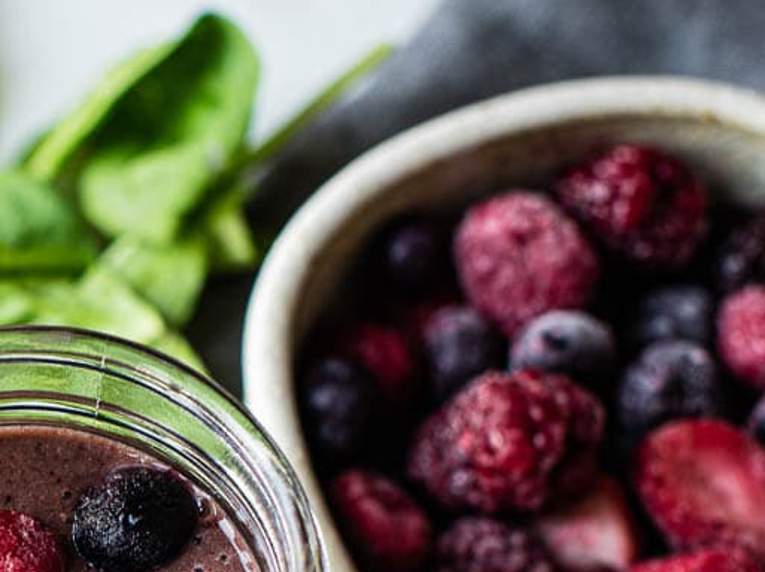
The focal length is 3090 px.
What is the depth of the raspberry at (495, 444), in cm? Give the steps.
Edge pixels: (413, 444), (602, 442)
Real size: about 3.2 cm
Size in pixels = sqrt((602 - 413)^2 + (444 - 442)^2) = 189 px
Depth = focal length * real size / size in pixels = 3090 * 3.2 / 189 = 52.3 cm
